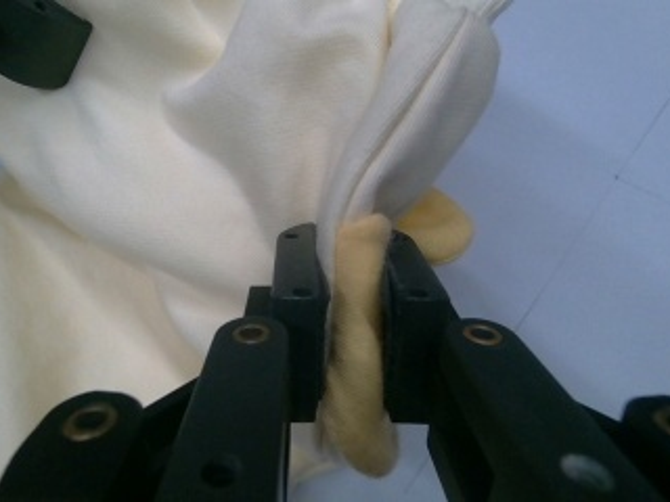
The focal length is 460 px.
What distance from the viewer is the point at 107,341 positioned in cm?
12.8

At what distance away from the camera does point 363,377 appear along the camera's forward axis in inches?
3.16

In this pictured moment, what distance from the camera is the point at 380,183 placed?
8.5cm

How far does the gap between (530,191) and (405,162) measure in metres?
0.109

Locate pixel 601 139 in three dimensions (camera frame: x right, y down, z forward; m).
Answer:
(0.103, -0.044, 0.183)

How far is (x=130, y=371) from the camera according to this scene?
12.9 centimetres

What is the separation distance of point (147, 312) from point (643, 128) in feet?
0.635

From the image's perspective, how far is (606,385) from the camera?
14.7cm

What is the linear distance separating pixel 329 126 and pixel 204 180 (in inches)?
1.20

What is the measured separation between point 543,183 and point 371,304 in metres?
0.124

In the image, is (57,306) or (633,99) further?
(633,99)

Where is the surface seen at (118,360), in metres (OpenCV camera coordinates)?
(-0.063, 0.032, 0.129)

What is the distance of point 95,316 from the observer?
12.9 cm

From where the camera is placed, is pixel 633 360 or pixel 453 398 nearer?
pixel 453 398

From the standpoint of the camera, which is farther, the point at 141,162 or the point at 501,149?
the point at 501,149

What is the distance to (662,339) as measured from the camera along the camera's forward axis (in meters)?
0.151

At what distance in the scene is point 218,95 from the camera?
0.306ft

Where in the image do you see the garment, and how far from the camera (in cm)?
(354, 314), 8.2 cm
